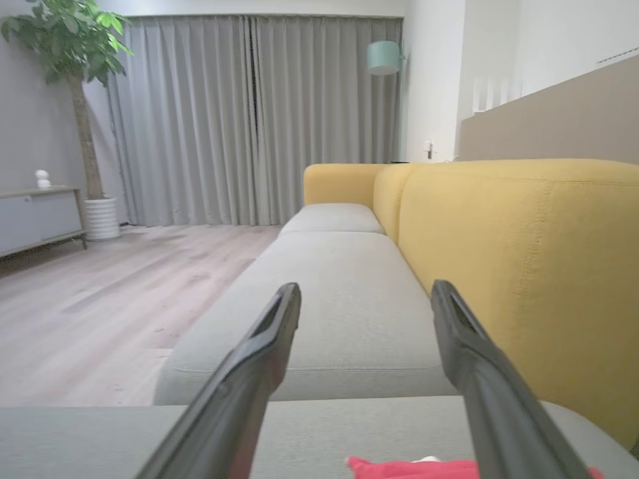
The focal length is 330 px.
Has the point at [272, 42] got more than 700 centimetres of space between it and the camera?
No
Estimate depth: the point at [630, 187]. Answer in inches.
About 16.3 inches from the camera.
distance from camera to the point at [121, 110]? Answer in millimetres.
It's about 3671 millimetres away.
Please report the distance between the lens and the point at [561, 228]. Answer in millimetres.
Roughly 425 millimetres.
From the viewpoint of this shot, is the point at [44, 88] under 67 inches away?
No
